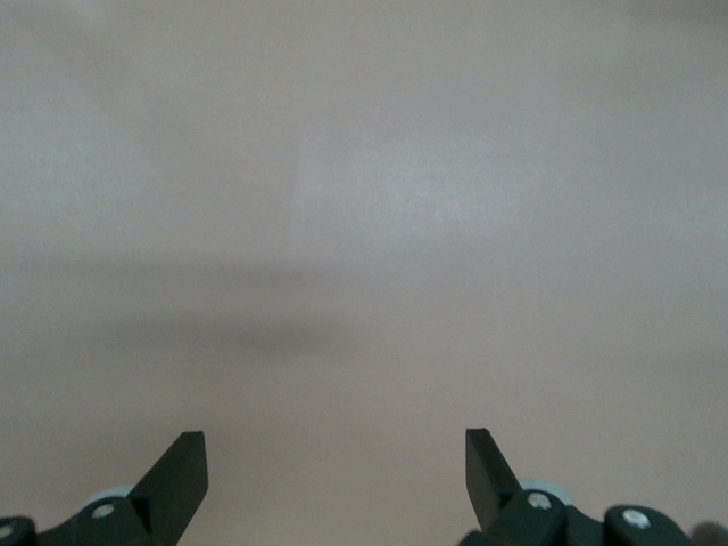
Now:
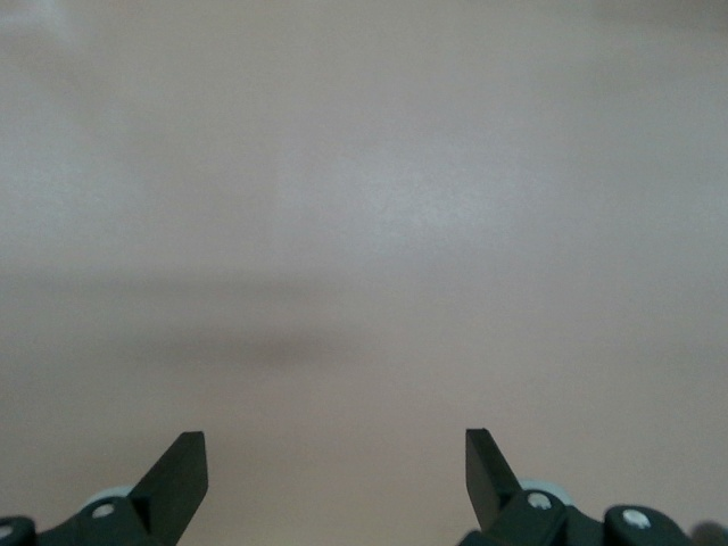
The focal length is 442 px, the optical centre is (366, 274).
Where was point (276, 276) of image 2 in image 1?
[293, 266]
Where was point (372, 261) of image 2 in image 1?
[391, 254]
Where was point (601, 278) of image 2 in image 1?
[622, 280]
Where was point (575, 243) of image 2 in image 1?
[597, 245]
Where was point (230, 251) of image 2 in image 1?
[247, 239]
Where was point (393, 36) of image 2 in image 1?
[421, 25]
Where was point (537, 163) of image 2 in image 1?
[563, 161]
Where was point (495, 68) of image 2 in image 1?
[525, 62]
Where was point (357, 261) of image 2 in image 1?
[376, 253]
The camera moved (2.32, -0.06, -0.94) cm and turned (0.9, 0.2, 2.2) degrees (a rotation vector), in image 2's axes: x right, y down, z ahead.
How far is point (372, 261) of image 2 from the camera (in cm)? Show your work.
Same point in image 1: (391, 254)
Lens distortion: small
Corrected for the turn = (391, 254) rotated by (-0.9, -0.2, -2.2) degrees = (389, 260)
Shift in x = 389 - 372 = 17 px
Pixels from centre = 389 - 366 = 23 px
Depth = (focal length * move right - pixels from centre * move ahead) / shift = (442 * 2.32 - 23 * (-0.94)) / 17 = (1025.44 - (-21.62)) / 17 = 1047.06 / 17 = 61.6 cm
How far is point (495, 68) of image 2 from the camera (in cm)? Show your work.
Same point in image 1: (525, 62)
Lens distortion: small
Corrected for the turn = (525, 62) rotated by (-0.9, -0.2, -2.2) degrees = (514, 65)
Shift in x = 514 - 495 = 19 px
Pixels from centre = 514 - 366 = 148 px
Depth = (focal length * move right - pixels from centre * move ahead) / shift = (442 * 2.32 - 148 * (-0.94)) / 19 = (1025.44 - (-139.12)) / 19 = 1164.56 / 19 = 61.3 cm
